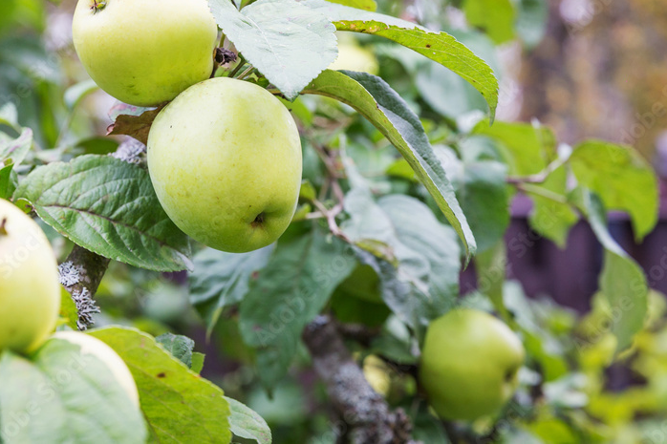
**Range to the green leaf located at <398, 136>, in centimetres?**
38.0

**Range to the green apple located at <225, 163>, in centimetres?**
36.4

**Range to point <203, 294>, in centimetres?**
57.2

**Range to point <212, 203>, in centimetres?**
36.8

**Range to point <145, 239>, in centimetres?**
41.2

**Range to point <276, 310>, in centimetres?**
54.7

